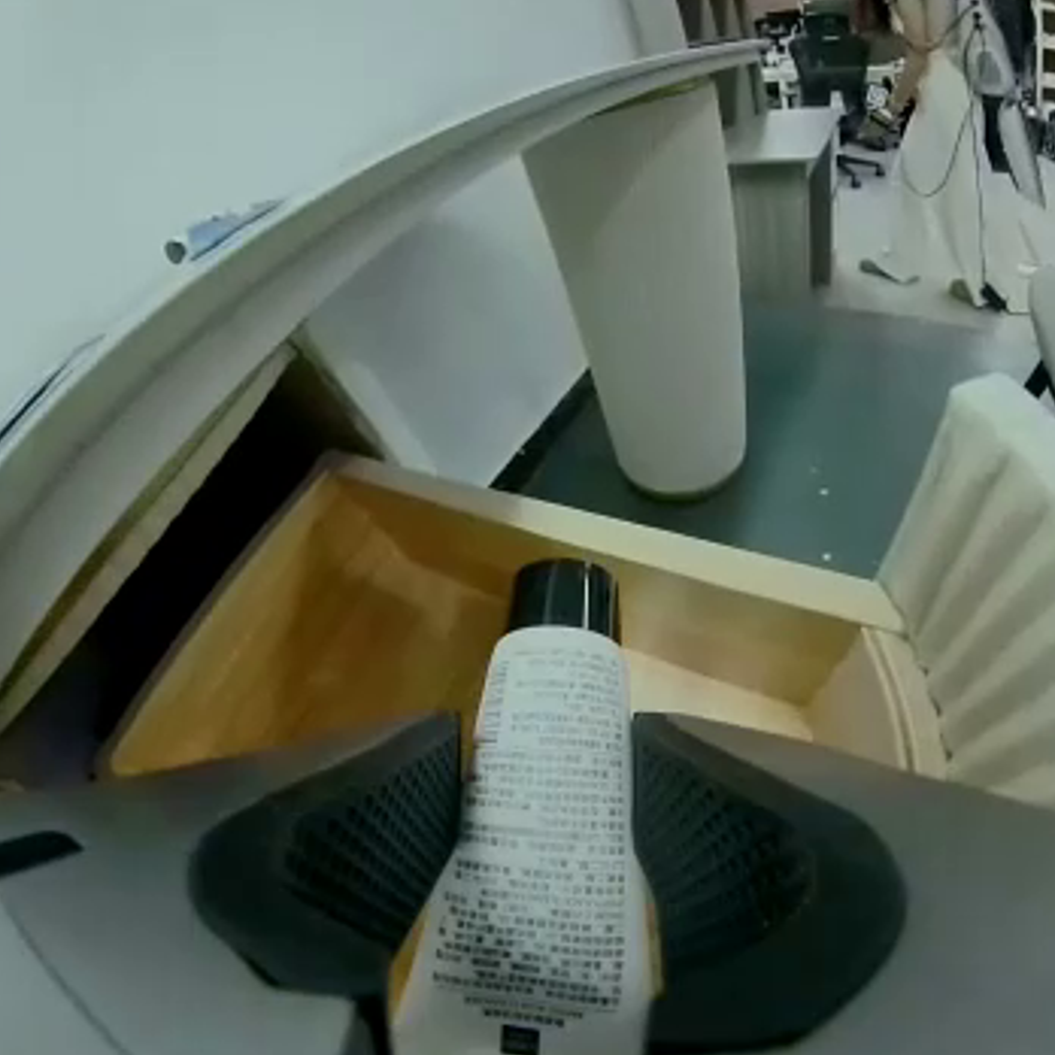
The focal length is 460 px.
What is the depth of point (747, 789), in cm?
6.2
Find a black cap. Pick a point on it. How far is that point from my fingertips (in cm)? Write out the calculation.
Where the fingertips would meet: pixel (521, 704), depth ~ 10.7 cm
Black cap: pixel (553, 592), depth ~ 11.4 cm
Forward = object depth - fingertip depth = 11.4 - 10.7 = 0.7 cm
Right of the fingertips ~ 0.8 cm
Down from the fingertips ~ -2.7 cm
Total distance = sqrt(forward**2 + right**2 + down**2) = sqrt(0.7**2 + 0.8**2 + (-2.7)**2) = 2.9 cm
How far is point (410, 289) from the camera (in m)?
0.736
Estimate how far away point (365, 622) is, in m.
0.292
